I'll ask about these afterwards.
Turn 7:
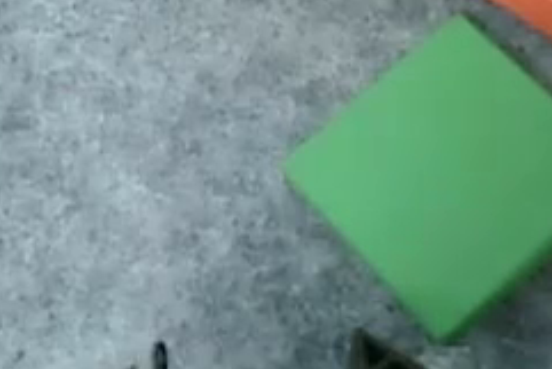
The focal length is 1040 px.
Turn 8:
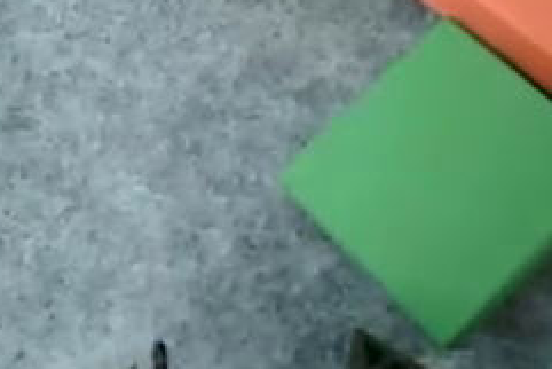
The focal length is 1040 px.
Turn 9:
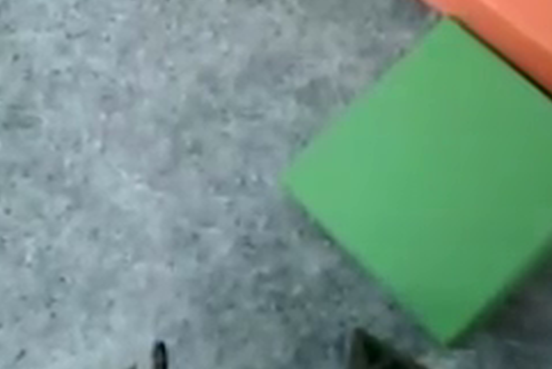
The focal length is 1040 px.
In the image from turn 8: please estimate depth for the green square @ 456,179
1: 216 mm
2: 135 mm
2
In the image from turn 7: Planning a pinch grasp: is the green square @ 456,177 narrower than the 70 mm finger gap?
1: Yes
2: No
1
